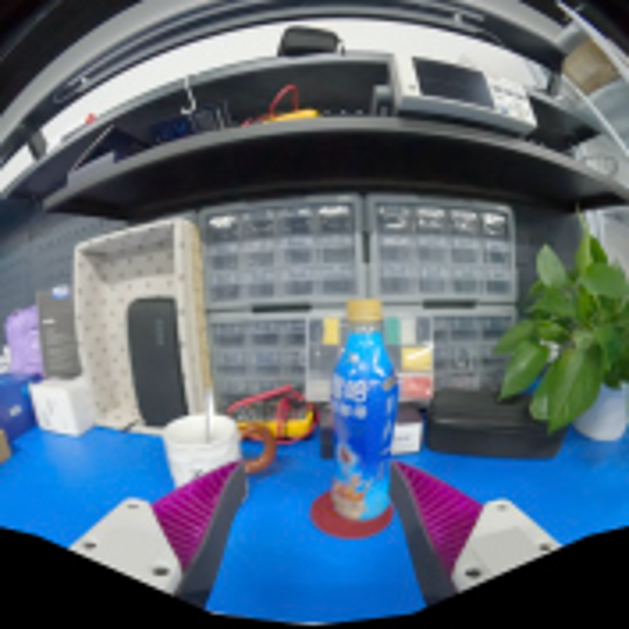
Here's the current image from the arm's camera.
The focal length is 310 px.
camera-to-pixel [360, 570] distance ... 19.5 centimetres.
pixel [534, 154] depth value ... 32.7 centimetres.
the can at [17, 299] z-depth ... Can not visible.
